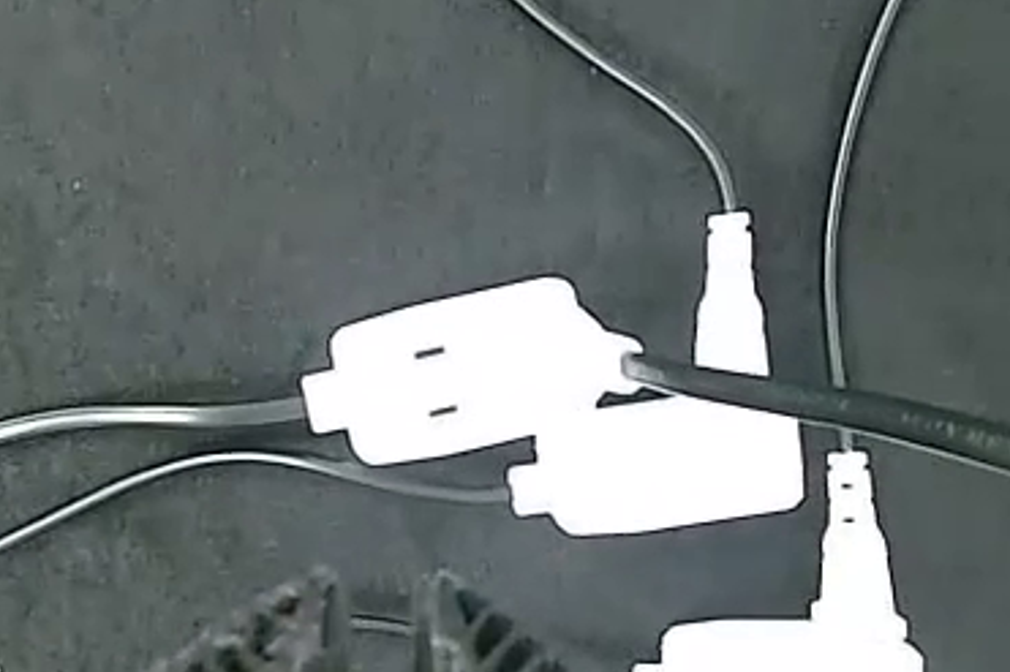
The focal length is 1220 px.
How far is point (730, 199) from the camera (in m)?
0.264
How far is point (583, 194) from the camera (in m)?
0.269
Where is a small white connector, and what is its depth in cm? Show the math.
Position in the image: (477, 371)
Edges: (455, 299), (487, 445)
Size in pixels = √((487 − 455)² + (445 − 299)²) = 149 px
Actual size ≈ 3.2 cm
Distance = focal length × actual size / size in pixels = 1220 × 3.2 / 149 = 26.2 cm
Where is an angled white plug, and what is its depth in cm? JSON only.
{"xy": [652, 466], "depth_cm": 25.5}
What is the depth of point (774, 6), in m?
0.266
